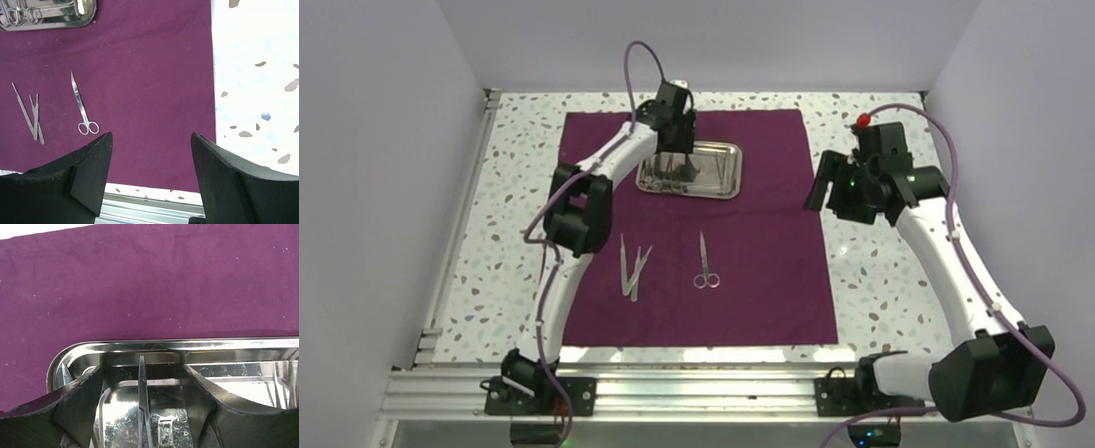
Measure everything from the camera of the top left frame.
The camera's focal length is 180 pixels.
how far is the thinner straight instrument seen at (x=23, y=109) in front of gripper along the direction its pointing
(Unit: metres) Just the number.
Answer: 0.205
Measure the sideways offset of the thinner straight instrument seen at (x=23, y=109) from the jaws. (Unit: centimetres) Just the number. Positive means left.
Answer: 30.9
